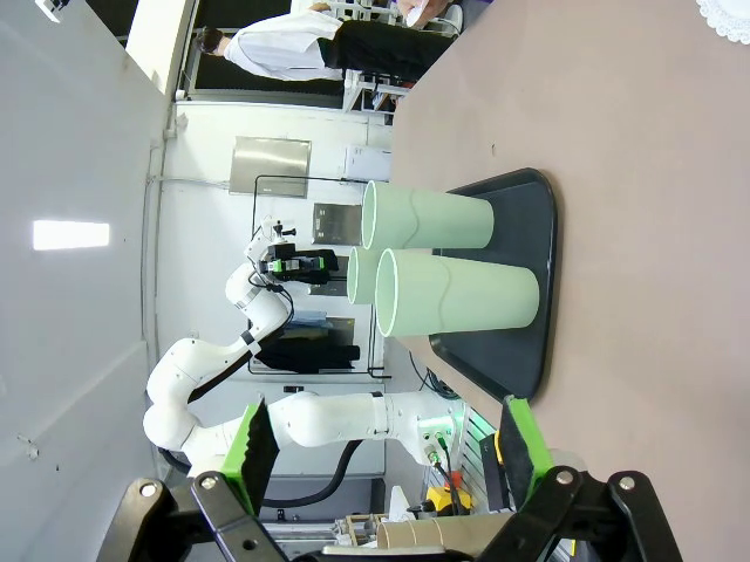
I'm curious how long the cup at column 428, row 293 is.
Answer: 17.1 cm
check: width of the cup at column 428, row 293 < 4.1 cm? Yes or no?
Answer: No
